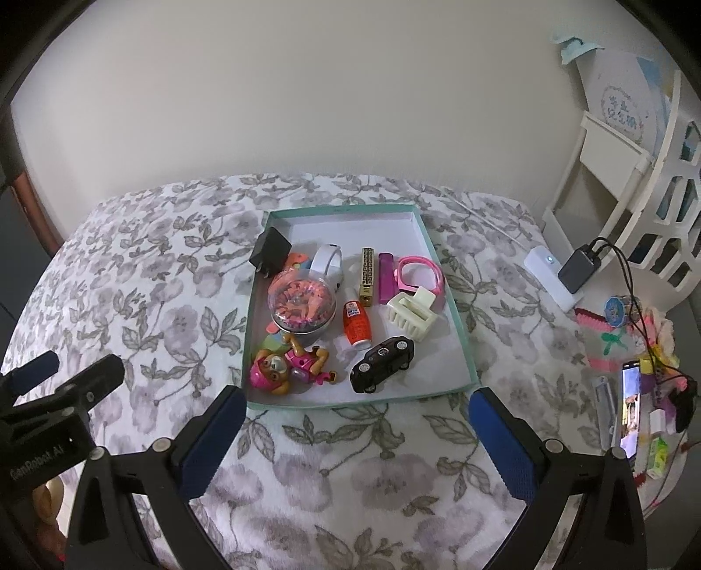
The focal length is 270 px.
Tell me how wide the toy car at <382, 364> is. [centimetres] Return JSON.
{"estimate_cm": 3.4}
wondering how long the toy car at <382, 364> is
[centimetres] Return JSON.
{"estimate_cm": 7.3}
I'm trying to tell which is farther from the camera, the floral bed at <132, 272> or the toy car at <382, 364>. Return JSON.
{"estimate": "floral bed"}
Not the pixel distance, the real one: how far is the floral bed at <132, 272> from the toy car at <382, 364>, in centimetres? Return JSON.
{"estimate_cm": 44.8}
